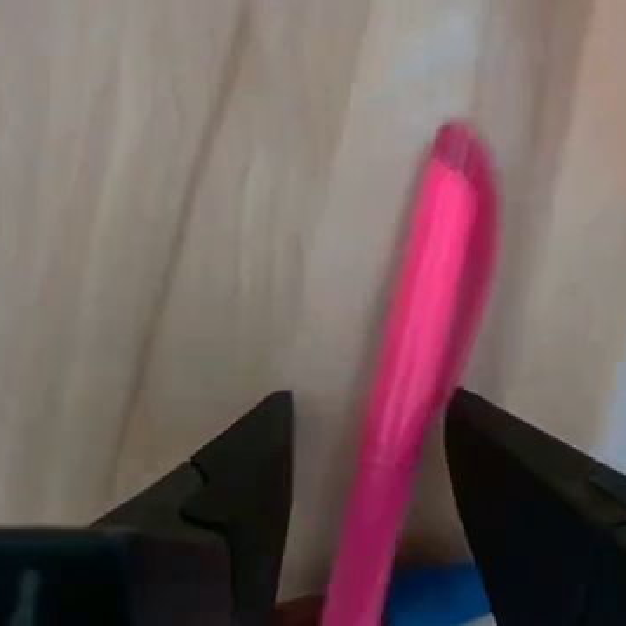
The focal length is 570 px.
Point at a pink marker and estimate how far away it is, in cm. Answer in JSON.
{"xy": [440, 298], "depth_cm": 10.3}
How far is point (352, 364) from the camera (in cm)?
10.7
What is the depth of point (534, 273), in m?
0.112
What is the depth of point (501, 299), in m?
0.111
